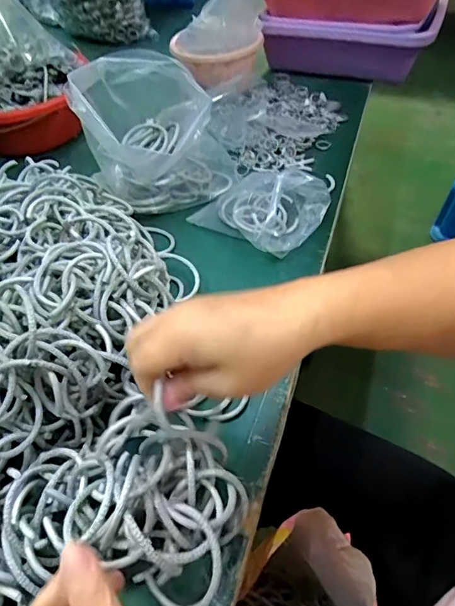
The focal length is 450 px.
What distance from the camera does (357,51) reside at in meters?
0.695

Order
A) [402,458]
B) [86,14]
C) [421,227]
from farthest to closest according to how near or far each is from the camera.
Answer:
1. [421,227]
2. [86,14]
3. [402,458]

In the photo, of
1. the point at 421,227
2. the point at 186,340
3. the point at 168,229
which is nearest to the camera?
the point at 186,340

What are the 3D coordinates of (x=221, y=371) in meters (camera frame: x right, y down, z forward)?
(-0.003, 0.039, 0.254)

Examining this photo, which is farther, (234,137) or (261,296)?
(234,137)

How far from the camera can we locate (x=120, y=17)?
945mm

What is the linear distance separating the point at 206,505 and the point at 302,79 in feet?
2.330

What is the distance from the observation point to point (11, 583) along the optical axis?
273mm

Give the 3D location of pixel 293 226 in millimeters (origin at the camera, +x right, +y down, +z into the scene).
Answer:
(79, -92, 541)

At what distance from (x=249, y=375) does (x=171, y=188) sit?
1.278 feet

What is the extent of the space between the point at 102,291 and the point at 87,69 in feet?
0.912

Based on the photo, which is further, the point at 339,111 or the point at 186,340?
the point at 339,111

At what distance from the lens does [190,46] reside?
2.389 feet

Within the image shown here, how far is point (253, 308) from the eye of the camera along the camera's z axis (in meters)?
0.258

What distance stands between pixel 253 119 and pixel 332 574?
1.982 feet

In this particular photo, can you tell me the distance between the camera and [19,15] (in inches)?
25.53

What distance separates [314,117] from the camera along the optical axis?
69.5 centimetres

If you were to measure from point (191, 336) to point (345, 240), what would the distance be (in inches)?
57.36

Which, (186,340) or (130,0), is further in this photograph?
(130,0)

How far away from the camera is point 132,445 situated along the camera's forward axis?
327mm

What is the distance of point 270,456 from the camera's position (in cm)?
36.9

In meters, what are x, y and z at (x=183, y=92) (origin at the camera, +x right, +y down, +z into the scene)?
(-0.053, -0.250, 0.535)

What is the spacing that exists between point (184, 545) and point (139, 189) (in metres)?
0.414
